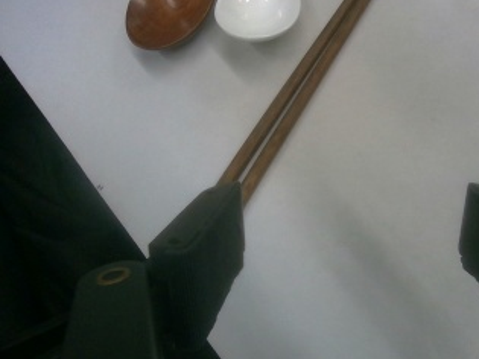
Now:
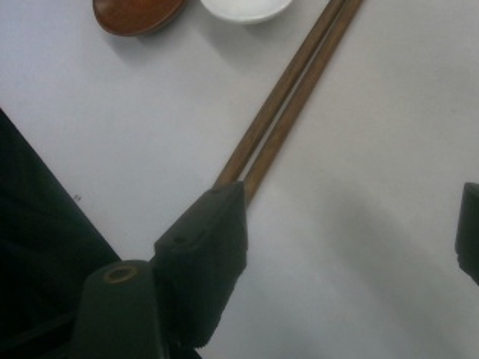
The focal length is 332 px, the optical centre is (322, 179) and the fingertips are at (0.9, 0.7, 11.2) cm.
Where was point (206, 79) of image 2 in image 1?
[217, 88]
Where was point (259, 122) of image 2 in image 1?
[262, 125]
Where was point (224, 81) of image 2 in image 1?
[233, 90]
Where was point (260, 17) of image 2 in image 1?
[266, 36]
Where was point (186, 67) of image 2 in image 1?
[201, 78]
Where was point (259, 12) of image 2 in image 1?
[265, 32]
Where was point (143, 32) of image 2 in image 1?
[166, 47]
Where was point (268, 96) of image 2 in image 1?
[271, 103]
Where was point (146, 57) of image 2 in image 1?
[167, 68]
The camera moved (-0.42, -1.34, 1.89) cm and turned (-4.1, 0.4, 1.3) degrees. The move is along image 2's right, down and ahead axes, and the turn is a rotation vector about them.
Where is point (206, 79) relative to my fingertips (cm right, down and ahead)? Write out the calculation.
Match in image 1: (217, 88)
Lens distortion: small
Without the rotation = (217, 88) rotated by (4.1, -0.4, -1.3) degrees = (210, 64)
Shift in y = 64 - 79 = -15 px
Pixels from centre = 64 - 179 = -115 px
Depth = (focal length * move down - pixels from centre * move ahead) / shift = (332 * (-1.34) - (-115) * 1.89) / (-15) = (-444.88 - (-217.35)) / (-15) = -227.53 / (-15) = 15.2 cm
Right of the camera = (x - centre x) * depth / focal length = (206 - 322) * 15.2 / 332 = -5.3 cm
Down from the camera = (y - centre y) * depth / focal length = (79 - 179) * 15.2 / 332 = -4.6 cm
From the fingertips = (right, down, depth) - fingertips = (-5.3, -4.6, 15.2) - (0.9, 0.7, 11.2) = (-6.2, -5.3, 4.0) cm
Would the fingertips close on that exact spot? no
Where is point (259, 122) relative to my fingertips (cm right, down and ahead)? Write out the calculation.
Match in image 1: (262, 125)
Lens distortion: small
Without the rotation = (262, 125) rotated by (4.1, -0.4, -1.3) degrees = (257, 102)
Shift in y = 102 - 122 = -20 px
Pixels from centre = 102 - 179 = -77 px
Depth = (focal length * move down - pixels from centre * move ahead) / shift = (332 * (-1.34) - (-77) * 1.89) / (-20) = (-444.88 - (-145.53)) / (-20) = -299.35 / (-20) = 15.0 cm
Right of the camera = (x - centre x) * depth / focal length = (259 - 322) * 15.0 / 332 = -2.8 cm
Down from the camera = (y - centre y) * depth / focal length = (122 - 179) * 15.0 / 332 = -2.6 cm
From the fingertips = (right, down, depth) - fingertips = (-2.8, -2.6, 15.0) - (0.9, 0.7, 11.2) = (-3.7, -3.3, 3.8) cm
Would the fingertips close on that exact spot? no
